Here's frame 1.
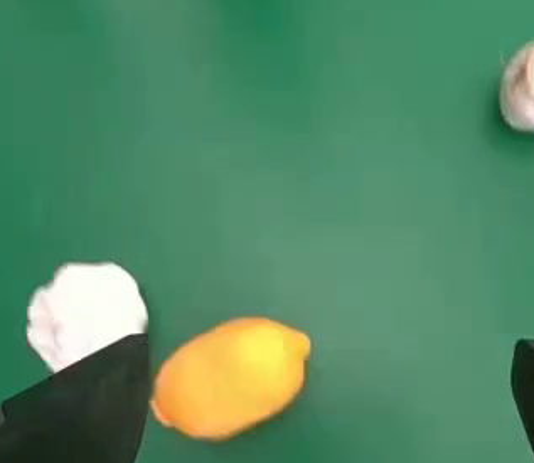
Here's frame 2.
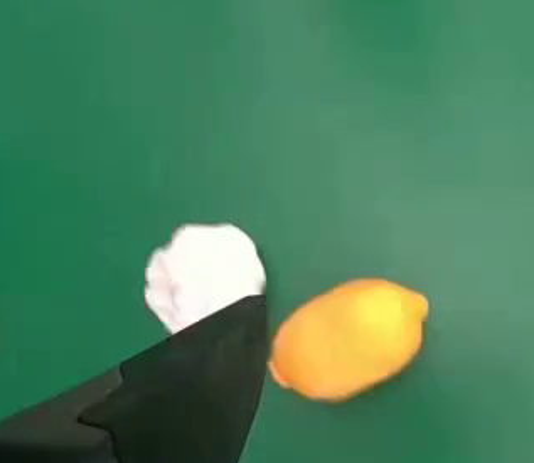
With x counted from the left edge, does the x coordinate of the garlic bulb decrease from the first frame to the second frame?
No.
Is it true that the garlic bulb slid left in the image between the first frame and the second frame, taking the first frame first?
No.
